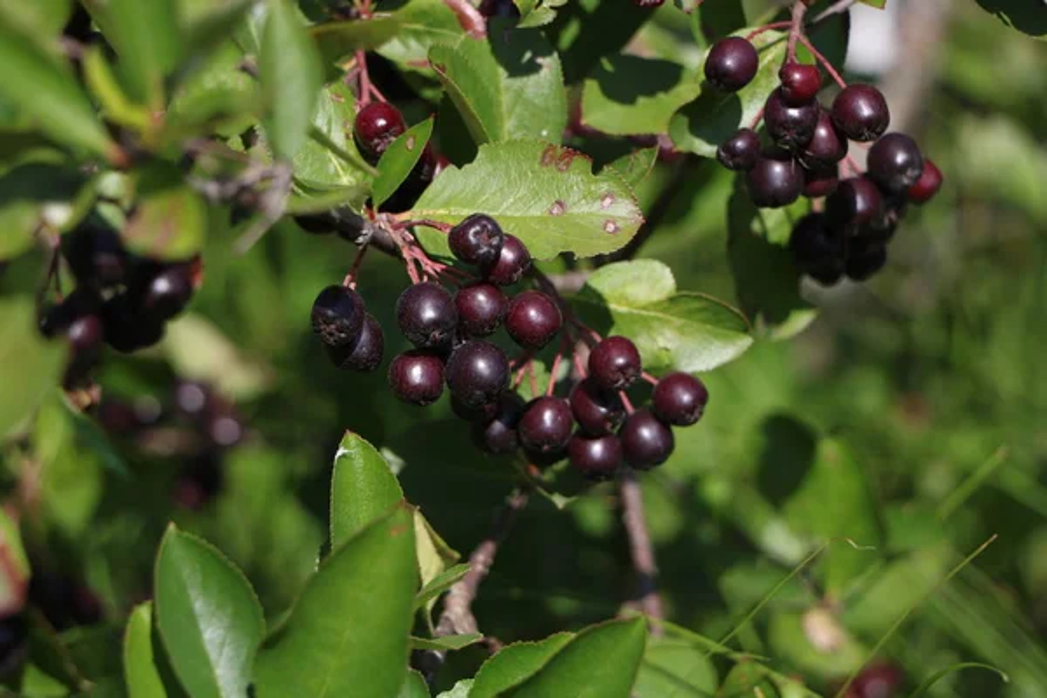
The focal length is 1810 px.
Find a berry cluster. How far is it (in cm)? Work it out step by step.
Position in the image: (491, 370)
Endpoints: (330, 287), (672, 437)
Size in pixels = √((672 − 330)² + (437 − 287)²) = 373 px
Real size ≈ 5.6 cm
Distance = focal length × real size / size in pixels = 1810 × 5.6 / 373 = 27.2 cm
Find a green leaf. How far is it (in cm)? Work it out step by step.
Position in the image: (536, 199)
Endpoints: (428, 189), (641, 213)
Size in pixels = √((641 − 428)² + (213 − 189)²) = 214 px
Real size ≈ 3.3 cm
Distance = focal length × real size / size in pixels = 1810 × 3.3 / 214 = 27.9 cm
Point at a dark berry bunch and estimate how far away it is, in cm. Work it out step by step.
Position in the image: (822, 161)
Endpoints: (725, 39), (885, 262)
Size in pixels = √((885 − 725)² + (262 − 39)²) = 274 px
Real size ≈ 4.5 cm
Distance = focal length × real size / size in pixels = 1810 × 4.5 / 274 = 29.7 cm
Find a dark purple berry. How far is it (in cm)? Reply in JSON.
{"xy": [477, 374], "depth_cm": 26.7}
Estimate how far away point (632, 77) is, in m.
0.32
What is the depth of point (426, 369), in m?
0.27
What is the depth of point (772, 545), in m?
0.42
